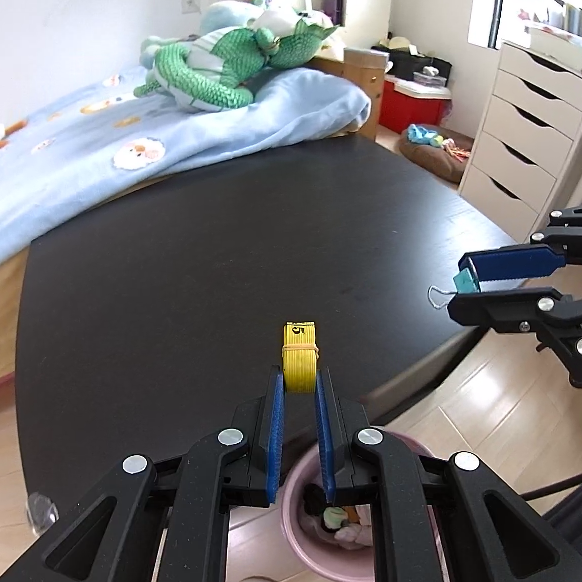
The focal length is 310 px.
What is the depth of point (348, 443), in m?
0.08
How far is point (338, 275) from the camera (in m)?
0.29
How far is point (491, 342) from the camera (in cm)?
68.2
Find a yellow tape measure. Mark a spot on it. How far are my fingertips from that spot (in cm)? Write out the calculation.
Where the fingertips would meet: at (298, 382), depth ≈ 13.1 cm
Yellow tape measure: at (299, 352), depth ≈ 11.6 cm
Forward = object depth − fingertip depth = 11.6 − 13.1 = -1.5 cm
Right of the fingertips ≈ 0.0 cm
Down from the fingertips ≈ -1.6 cm
Total distance = √(forward² + right² + down²) = √((-1.5)² + 0.0² + (-1.6)²) = 2.2 cm
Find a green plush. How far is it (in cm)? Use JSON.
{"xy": [207, 71], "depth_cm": 42.7}
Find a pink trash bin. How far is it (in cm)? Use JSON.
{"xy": [344, 566], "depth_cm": 30.1}
